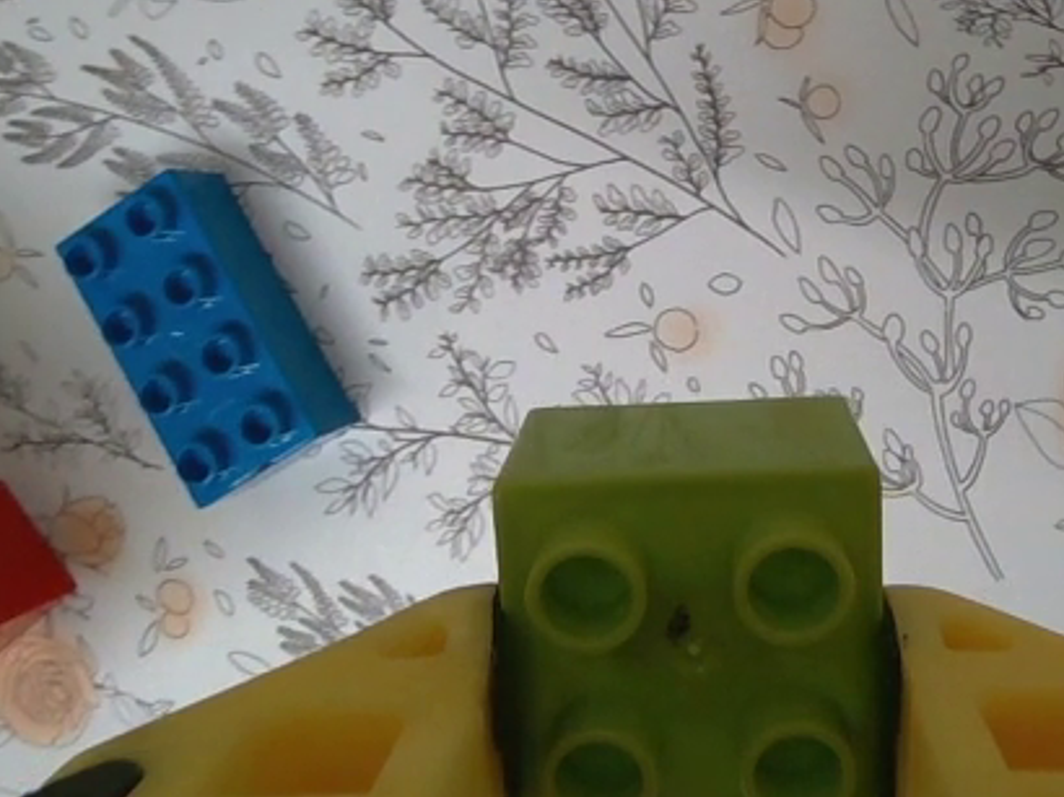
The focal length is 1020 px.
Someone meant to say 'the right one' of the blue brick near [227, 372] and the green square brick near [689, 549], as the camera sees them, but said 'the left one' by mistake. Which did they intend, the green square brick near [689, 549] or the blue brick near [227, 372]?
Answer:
the green square brick
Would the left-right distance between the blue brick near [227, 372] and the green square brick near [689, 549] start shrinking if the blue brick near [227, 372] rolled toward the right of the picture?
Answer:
yes
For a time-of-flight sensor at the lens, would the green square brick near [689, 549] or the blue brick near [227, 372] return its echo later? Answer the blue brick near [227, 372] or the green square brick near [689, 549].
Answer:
the blue brick
